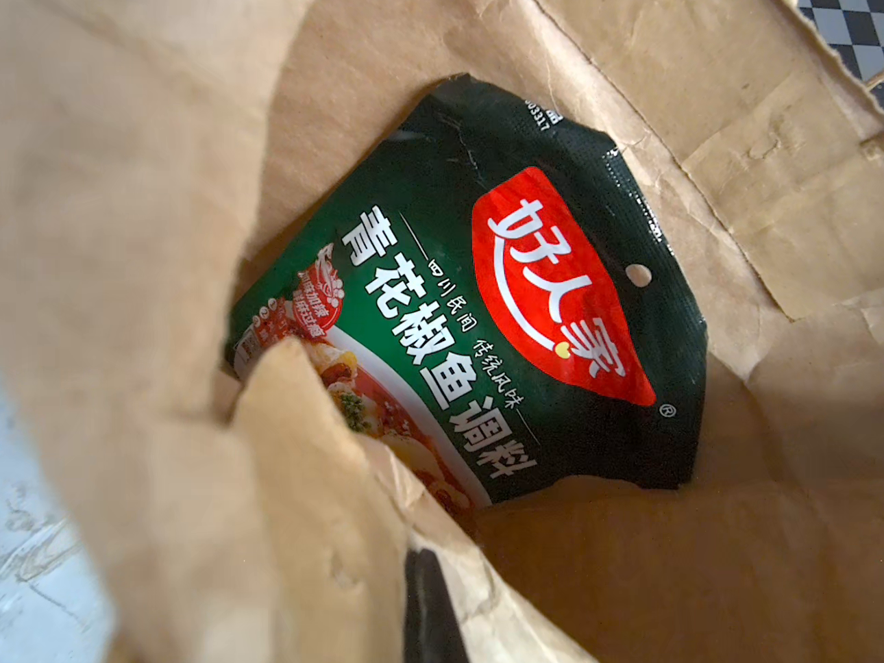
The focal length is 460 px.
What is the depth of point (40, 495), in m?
0.301
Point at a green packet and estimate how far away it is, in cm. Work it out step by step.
Pixel: (481, 292)
Edges: (330, 196), (698, 433)
Size in the image = √((698 - 330)² + (433 - 196)²) = 438 px
Real size ≈ 18.0 cm
Distance = focal length × real size / size in the image = 460 × 18.0 / 438 = 18.9 cm
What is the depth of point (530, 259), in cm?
18.5
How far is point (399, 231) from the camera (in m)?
0.187
